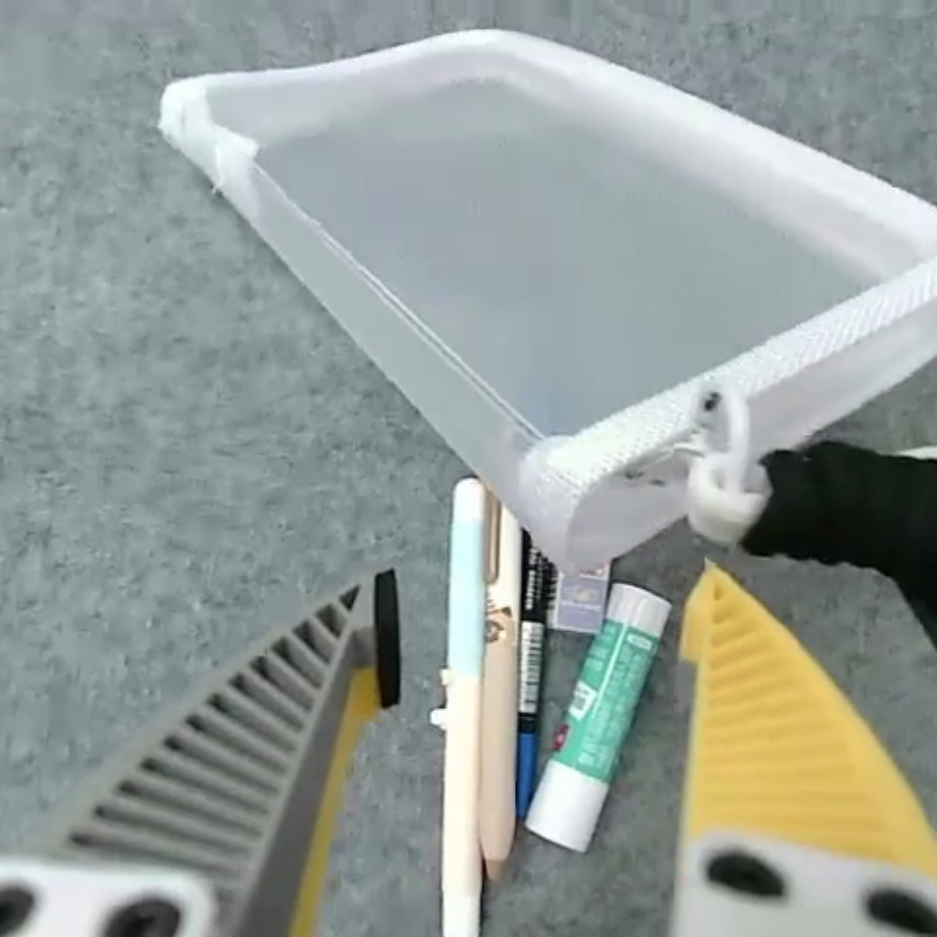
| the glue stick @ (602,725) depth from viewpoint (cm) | 26.9 |
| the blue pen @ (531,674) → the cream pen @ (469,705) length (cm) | 2.3 |
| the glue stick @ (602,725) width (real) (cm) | 1.9 |
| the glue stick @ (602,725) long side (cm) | 8.0 |
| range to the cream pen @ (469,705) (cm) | 27.2 |
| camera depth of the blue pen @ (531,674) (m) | 0.279 |
